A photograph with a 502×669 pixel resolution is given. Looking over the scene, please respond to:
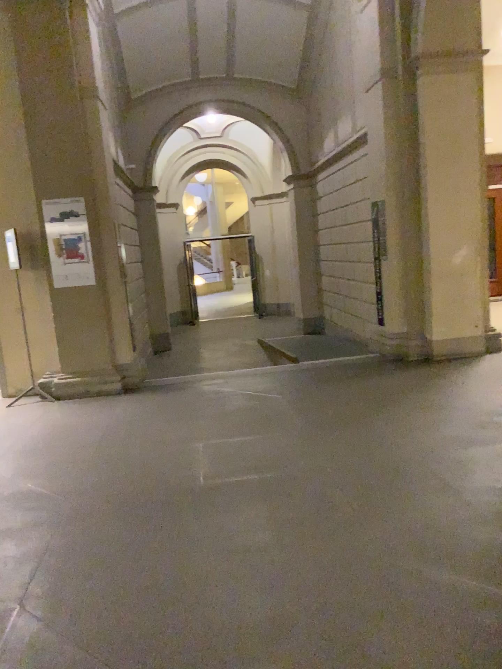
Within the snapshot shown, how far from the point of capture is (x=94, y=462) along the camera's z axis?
3906 mm

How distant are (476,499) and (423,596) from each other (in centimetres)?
89

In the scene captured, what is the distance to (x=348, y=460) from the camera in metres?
3.59

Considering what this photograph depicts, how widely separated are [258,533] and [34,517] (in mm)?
1327

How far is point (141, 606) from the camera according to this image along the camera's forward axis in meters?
2.29

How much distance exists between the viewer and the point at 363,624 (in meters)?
2.06

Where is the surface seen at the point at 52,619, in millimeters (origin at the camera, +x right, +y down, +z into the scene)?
(-800, 1184, 2248)

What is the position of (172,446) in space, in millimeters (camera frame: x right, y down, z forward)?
(-571, 884, 4098)

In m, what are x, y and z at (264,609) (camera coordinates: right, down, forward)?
(0.06, 1.12, 2.20)

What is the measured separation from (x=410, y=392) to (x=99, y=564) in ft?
10.6

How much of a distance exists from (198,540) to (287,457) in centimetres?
111

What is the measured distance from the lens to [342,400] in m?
4.90

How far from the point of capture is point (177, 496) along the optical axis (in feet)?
10.7

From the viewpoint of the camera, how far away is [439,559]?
242cm

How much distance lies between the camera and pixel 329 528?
276 cm

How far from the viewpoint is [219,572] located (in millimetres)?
2475
